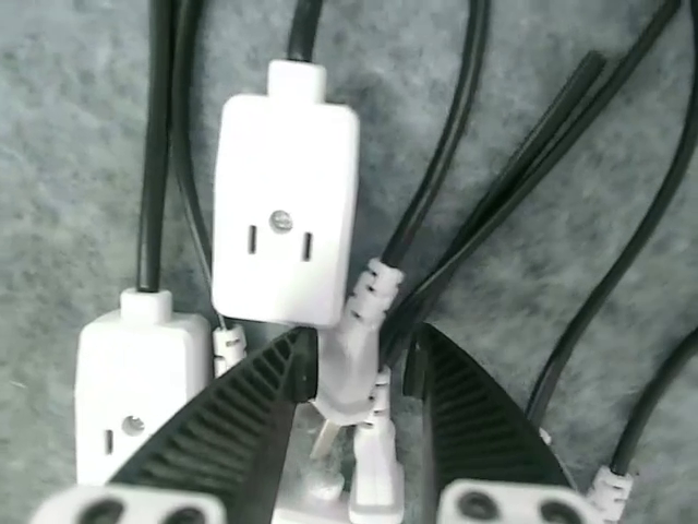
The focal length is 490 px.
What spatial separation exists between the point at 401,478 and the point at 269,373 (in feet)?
0.19

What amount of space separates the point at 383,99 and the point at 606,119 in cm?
5.5

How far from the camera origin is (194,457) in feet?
0.27

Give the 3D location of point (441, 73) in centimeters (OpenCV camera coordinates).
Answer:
(1.9, -4.5, 11.8)

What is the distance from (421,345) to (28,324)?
106mm

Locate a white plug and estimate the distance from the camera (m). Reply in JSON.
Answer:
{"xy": [356, 365], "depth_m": 0.124}

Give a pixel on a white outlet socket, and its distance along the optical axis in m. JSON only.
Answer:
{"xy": [285, 219], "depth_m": 0.110}

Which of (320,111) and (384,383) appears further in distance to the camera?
(384,383)

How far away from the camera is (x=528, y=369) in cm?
13.8

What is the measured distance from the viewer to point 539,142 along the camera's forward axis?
12.0 centimetres

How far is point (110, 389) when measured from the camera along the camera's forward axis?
0.389 feet

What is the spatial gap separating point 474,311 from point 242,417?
70mm

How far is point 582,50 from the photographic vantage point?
0.12m

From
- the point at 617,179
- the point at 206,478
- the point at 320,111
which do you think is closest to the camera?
the point at 206,478

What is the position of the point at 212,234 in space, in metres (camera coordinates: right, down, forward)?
(-0.039, -0.008, 0.129)

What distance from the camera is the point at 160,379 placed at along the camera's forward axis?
0.390 ft

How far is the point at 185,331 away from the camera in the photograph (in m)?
0.12

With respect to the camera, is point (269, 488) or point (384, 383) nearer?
point (269, 488)

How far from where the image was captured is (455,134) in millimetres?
120
